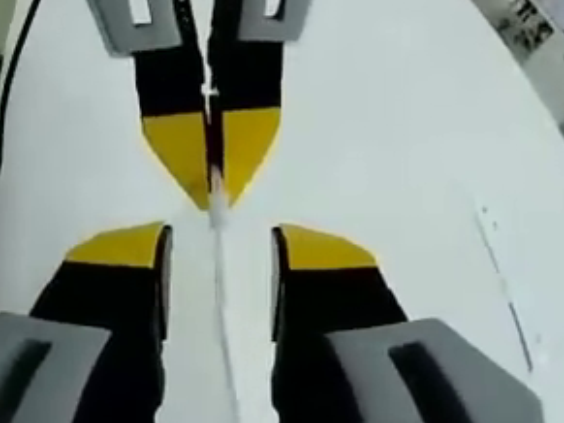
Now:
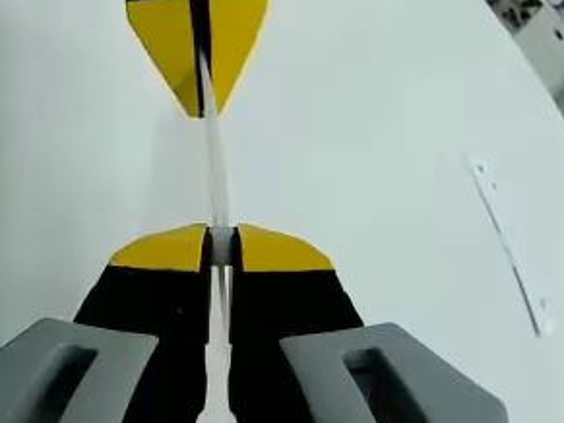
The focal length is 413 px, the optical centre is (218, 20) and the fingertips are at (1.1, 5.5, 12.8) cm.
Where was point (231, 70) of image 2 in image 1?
[243, 175]
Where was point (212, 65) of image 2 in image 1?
[224, 173]
